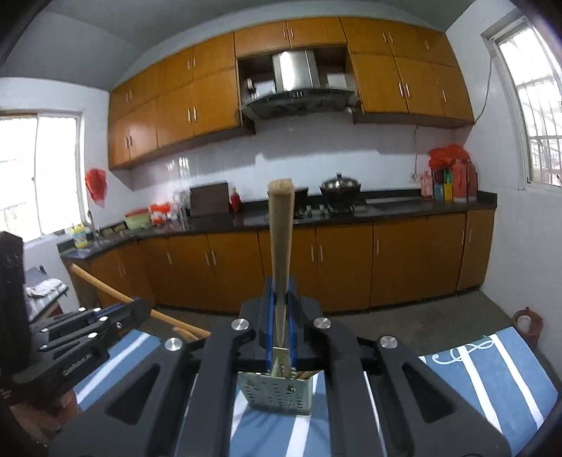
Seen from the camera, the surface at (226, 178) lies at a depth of 1.96 meters.
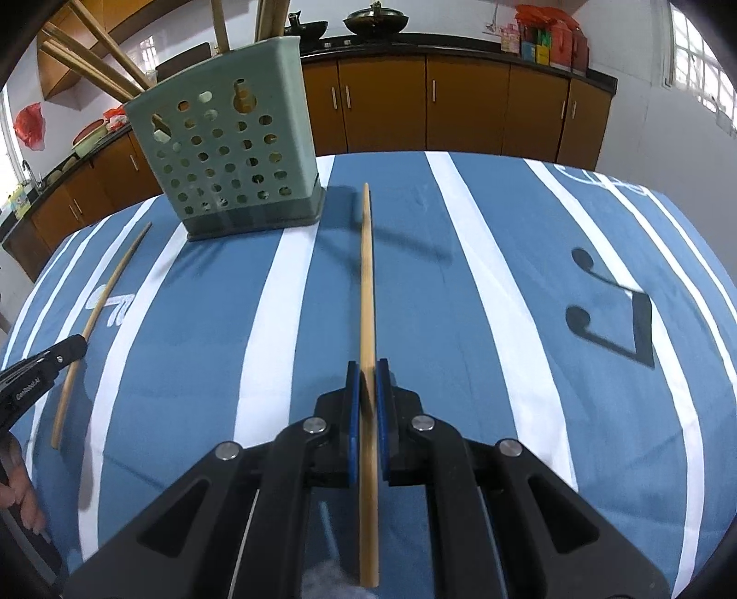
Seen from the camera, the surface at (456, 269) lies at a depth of 0.17 meters.
